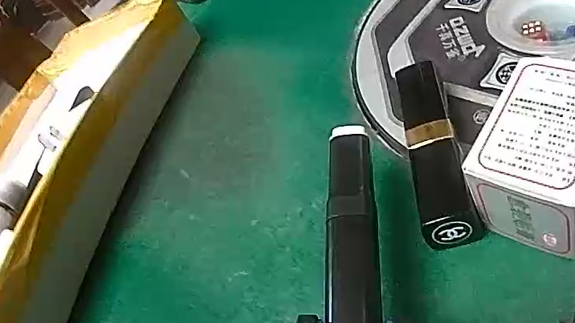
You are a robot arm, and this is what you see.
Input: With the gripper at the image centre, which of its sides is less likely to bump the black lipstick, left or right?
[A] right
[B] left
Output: [B] left
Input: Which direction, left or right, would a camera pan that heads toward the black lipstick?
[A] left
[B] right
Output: [B] right
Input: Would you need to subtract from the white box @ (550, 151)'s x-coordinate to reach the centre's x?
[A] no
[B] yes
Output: [B] yes
